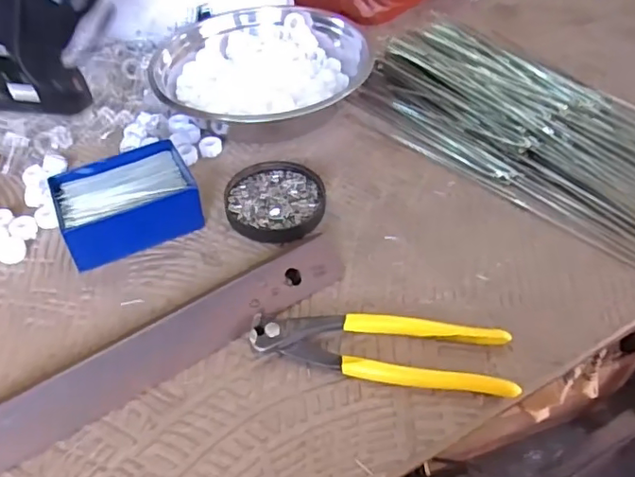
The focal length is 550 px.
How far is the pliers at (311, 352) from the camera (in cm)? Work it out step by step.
Edge pixels: (259, 352), (512, 381)
Physical size across the line of sight: about 16.8 cm
Size in pixels = sqrt((512 - 259)^2 + (381 - 352)^2) = 255 px
Distance = focal length * physical size / size in pixels = 550 * 16.8 / 255 = 36.2 cm
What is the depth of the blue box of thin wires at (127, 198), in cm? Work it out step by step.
Edge pixels: (59, 227), (196, 182)
Physical size across the line of sight: about 12.3 cm
Size in pixels = sqrt((196 - 59)^2 + (227 - 182)^2) = 144 px
Distance = focal length * physical size / size in pixels = 550 * 12.3 / 144 = 47.0 cm
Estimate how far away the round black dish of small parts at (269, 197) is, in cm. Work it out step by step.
Edge pixels: (223, 202), (326, 202)
Physical size across the line of sight: about 9.0 cm
Size in pixels = 326 - 223 = 103 px
Distance = focal length * physical size / size in pixels = 550 * 9.0 / 103 = 48.1 cm
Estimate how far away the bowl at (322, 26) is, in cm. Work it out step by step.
Edge pixels: (148, 81), (370, 49)
Physical size across the line of sight: about 24.1 cm
Size in pixels = sqrt((370 - 148)^2 + (81 - 49)^2) = 224 px
Distance = focal length * physical size / size in pixels = 550 * 24.1 / 224 = 59.2 cm
